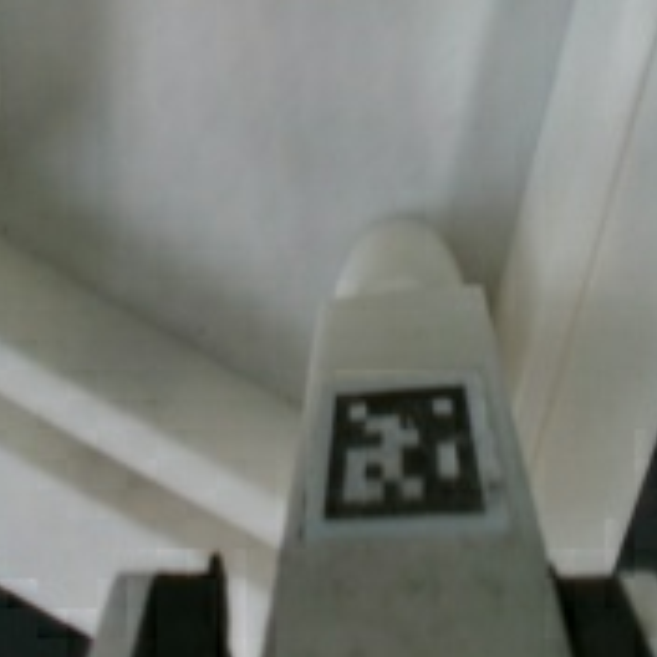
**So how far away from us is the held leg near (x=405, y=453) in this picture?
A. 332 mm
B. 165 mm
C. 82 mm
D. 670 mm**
C

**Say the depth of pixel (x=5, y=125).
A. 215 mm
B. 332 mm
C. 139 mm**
C

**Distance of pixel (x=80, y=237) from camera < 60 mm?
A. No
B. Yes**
A

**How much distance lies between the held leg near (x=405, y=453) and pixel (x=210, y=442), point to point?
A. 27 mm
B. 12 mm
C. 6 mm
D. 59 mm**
D

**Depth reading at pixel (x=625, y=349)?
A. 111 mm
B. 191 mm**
A

